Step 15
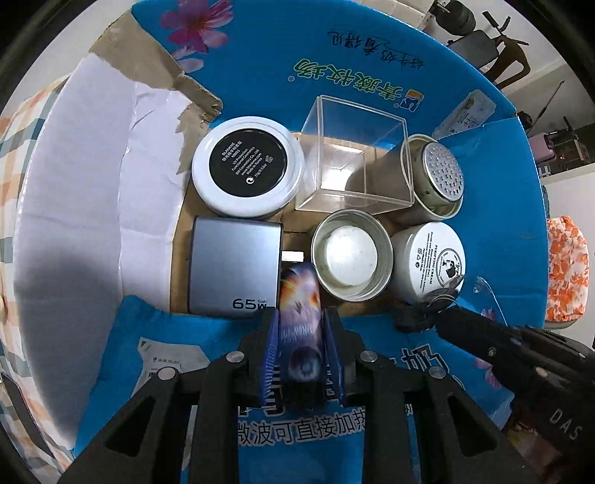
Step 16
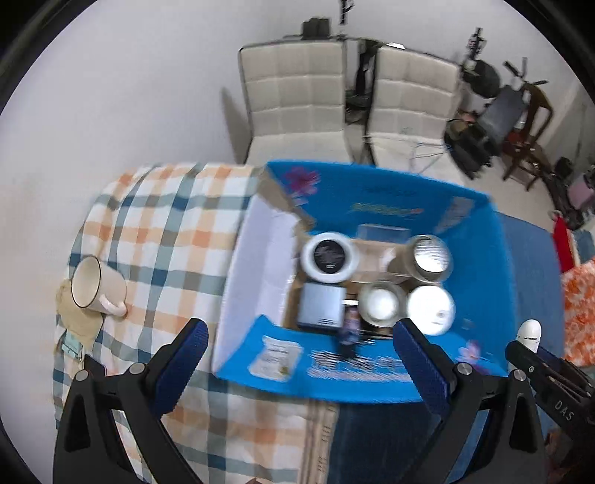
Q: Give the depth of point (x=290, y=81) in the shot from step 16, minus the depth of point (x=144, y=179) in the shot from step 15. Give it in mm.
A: 558 mm
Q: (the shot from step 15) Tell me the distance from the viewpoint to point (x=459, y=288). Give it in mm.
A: 144 mm
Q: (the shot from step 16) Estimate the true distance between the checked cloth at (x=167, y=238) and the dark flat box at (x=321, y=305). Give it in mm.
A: 276 mm
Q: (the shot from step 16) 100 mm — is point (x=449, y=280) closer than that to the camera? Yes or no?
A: no
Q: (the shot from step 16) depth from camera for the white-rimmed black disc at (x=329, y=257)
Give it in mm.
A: 291 mm
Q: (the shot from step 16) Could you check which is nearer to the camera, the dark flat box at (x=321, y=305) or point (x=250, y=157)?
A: the dark flat box at (x=321, y=305)
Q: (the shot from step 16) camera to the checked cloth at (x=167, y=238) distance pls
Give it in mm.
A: 344 mm
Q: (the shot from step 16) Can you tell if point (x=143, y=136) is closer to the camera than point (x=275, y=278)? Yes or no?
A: no
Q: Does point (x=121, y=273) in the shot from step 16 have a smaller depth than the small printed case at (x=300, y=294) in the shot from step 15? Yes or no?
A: no
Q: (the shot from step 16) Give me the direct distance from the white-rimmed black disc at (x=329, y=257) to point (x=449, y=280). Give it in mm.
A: 185 mm
